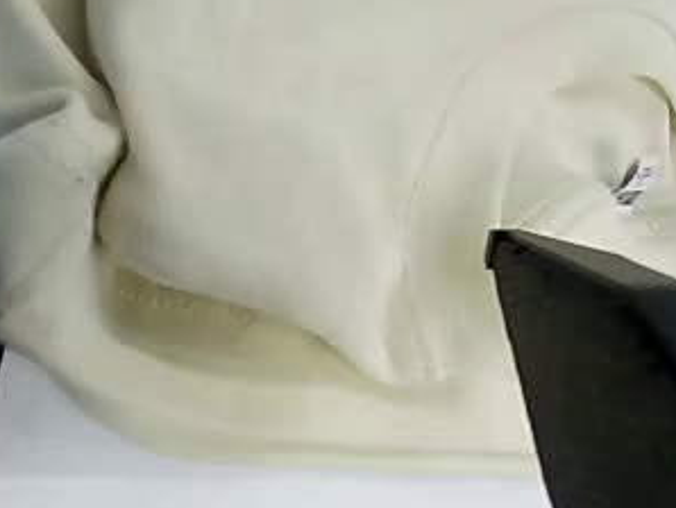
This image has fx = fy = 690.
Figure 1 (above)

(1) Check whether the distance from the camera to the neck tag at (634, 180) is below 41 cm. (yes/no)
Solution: Yes
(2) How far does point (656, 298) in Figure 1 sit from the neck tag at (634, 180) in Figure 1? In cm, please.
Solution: Approximately 12.0 cm
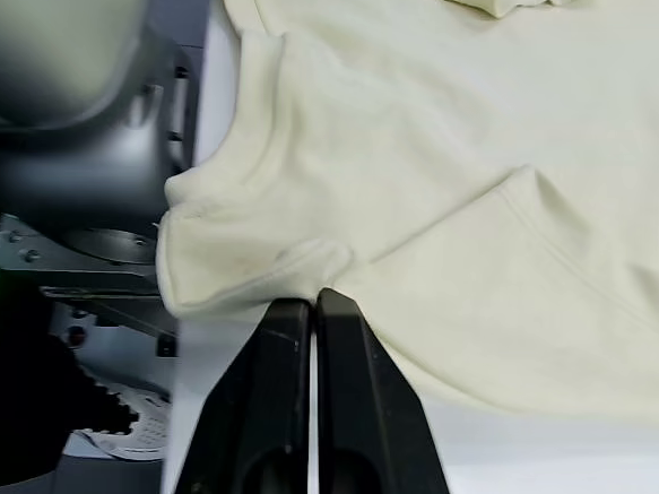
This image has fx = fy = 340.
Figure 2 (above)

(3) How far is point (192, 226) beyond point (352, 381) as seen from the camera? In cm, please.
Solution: Approximately 5.9 cm
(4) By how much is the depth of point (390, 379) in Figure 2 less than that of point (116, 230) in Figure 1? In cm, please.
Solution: 2.8 cm
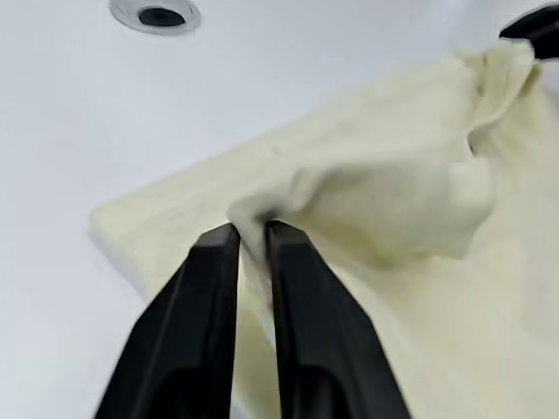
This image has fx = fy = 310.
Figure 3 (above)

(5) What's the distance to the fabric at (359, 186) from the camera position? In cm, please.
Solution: Approximately 10.6 cm
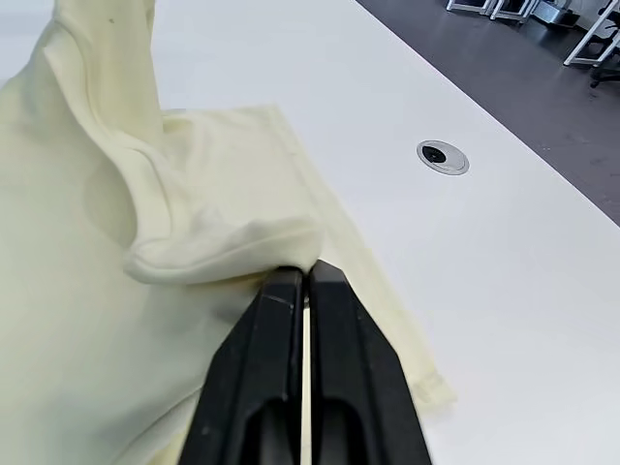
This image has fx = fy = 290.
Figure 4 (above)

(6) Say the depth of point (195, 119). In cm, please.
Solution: Approximately 26.9 cm
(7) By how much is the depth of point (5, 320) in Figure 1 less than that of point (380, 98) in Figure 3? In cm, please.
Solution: 16.0 cm
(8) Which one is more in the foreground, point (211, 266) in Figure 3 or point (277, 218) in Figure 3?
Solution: Point (211, 266) in Figure 3
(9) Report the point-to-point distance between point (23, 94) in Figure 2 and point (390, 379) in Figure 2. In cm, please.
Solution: Approximately 13.1 cm
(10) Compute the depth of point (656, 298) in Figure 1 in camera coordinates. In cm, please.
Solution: Approximately 7.2 cm
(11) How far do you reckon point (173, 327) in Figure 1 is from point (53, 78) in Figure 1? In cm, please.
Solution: Approximately 3.8 cm
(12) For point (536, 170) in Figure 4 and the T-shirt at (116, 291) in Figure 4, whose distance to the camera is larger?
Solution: Point (536, 170) in Figure 4
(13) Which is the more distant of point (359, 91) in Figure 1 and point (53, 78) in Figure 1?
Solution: Point (359, 91) in Figure 1
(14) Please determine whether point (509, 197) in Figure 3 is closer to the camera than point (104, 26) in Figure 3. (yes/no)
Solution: Yes
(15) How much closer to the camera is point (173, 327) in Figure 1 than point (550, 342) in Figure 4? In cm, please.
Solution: 11.2 cm
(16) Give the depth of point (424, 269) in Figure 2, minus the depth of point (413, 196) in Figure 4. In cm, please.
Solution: -14.3 cm
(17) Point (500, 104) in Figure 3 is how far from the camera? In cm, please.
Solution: Approximately 25.2 cm
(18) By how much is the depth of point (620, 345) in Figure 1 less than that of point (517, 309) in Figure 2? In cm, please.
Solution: 7.0 cm
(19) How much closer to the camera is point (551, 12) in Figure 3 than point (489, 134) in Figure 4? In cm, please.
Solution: 11.6 cm
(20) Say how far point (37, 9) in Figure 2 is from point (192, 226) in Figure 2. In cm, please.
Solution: Approximately 7.0 cm
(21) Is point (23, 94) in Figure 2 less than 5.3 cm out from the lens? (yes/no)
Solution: No
